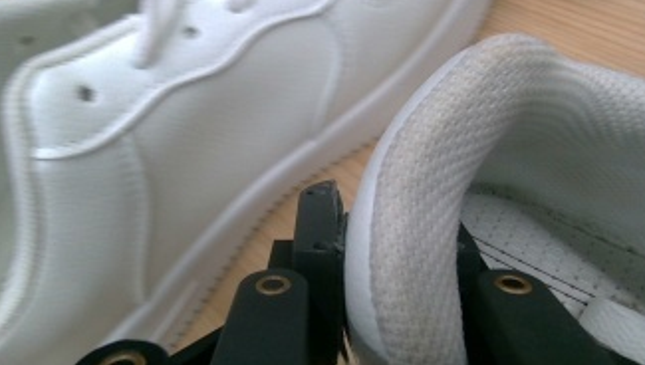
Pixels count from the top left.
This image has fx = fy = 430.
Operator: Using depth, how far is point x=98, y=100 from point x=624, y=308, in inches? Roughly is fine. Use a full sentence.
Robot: Point x=98, y=100 and point x=624, y=308 are 5 inches apart.
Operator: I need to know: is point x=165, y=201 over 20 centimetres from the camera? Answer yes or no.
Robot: no
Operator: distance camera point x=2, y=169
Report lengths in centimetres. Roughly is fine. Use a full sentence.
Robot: From where the picture was taken, point x=2, y=169 is about 15 centimetres away.
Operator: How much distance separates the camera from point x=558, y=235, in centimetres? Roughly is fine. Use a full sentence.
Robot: In this image, the depth of point x=558, y=235 is roughly 12 centimetres.
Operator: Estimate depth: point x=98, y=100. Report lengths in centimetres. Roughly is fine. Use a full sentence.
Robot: Measured from the camera, point x=98, y=100 is 10 centimetres away.
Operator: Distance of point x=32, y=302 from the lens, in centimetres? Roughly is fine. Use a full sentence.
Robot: From where the picture was taken, point x=32, y=302 is about 11 centimetres away.
